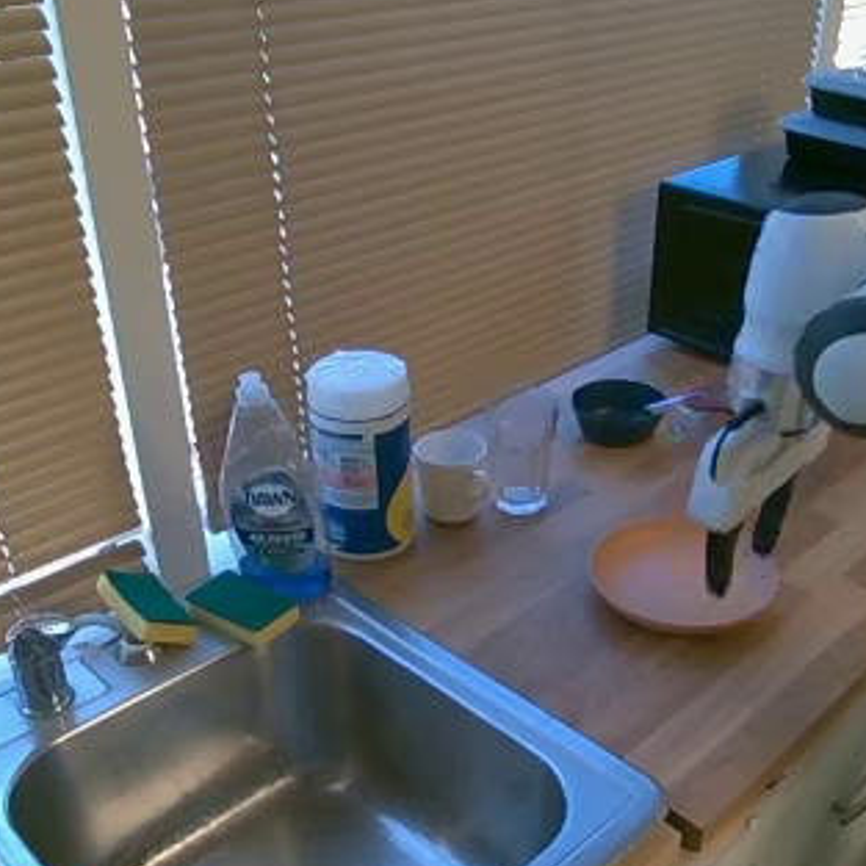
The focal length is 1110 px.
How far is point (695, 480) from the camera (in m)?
0.89
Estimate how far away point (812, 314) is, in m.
0.84
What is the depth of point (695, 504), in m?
0.90
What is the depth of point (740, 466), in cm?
86.8
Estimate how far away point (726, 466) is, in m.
0.87
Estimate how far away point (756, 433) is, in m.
0.89
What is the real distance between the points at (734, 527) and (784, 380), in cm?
13.6
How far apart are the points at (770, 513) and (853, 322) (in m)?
0.31
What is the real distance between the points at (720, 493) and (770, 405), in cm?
8.1
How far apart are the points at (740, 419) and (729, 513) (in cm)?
7.6
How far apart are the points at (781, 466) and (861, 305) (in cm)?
22.6
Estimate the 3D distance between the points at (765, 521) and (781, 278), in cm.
27.6
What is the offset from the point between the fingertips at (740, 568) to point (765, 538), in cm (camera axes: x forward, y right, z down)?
1.6, 2.7, -2.7
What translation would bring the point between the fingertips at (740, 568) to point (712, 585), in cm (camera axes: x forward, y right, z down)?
-3.5, -3.4, 1.2
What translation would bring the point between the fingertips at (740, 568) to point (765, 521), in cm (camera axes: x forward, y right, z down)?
0.9, 2.5, -4.3
